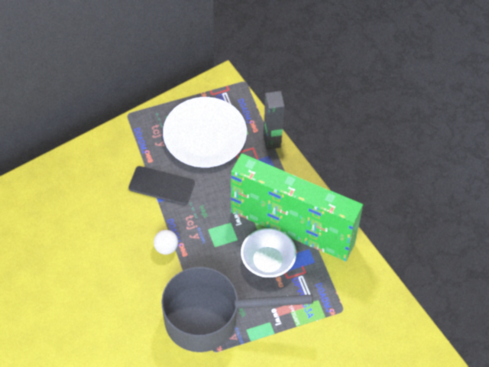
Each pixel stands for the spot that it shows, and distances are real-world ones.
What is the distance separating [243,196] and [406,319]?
1.547 feet

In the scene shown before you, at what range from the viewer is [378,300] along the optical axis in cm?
288.8

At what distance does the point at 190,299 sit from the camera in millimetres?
2877

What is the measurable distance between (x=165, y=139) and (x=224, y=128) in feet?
0.502

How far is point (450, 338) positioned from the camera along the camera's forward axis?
3563 millimetres

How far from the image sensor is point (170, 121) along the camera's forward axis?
10.199 feet

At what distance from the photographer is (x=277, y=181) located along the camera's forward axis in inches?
111.28

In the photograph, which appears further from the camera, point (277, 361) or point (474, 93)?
point (474, 93)

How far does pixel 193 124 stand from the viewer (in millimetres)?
3125

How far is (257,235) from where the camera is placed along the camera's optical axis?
294.0 cm

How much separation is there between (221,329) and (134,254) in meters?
0.325

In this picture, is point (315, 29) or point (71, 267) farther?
point (315, 29)

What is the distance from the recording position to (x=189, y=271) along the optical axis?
9.264 feet

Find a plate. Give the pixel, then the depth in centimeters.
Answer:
[205,131], 311.4 centimeters

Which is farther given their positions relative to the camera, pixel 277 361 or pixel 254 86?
pixel 254 86

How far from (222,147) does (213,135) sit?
4.3 centimetres

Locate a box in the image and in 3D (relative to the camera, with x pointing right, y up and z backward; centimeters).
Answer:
(295, 207), at (11.6, -5.5, -283.9)

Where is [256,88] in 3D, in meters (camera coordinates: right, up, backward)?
(0.038, 0.305, -3.999)

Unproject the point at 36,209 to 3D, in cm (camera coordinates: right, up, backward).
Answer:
(-50.0, -6.3, -299.8)
